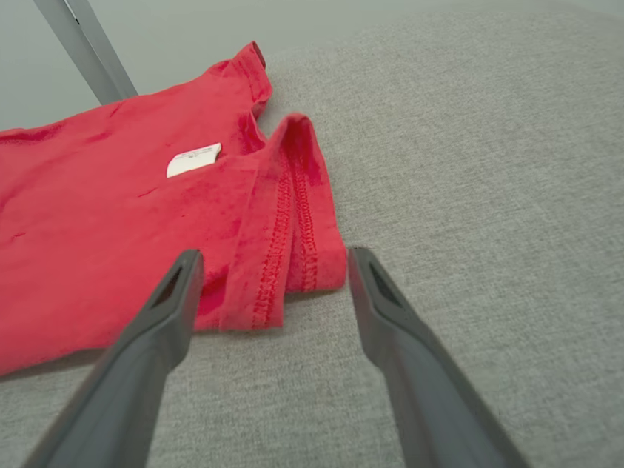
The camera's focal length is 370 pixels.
Which is the closer of the two, point column 446, row 260 or point column 514, row 371?
Point column 514, row 371.

Depth reading at point column 533, row 321? A rough figure will do.
Approx. 13 cm.

how much behind point column 563, row 249 is point column 571, row 126
A rough figure will do.
Approx. 5 cm.

Which of point column 205, row 369 and point column 348, row 119 is at the front, depth-wise?
Point column 205, row 369.

I'd like to know the distance between point column 571, row 126 and point column 348, row 119. A rough figure will do.
Approx. 11 cm.

Let me check the distance from point column 514, row 371 to point column 205, row 369. A rough figure will do.
Approx. 11 cm.

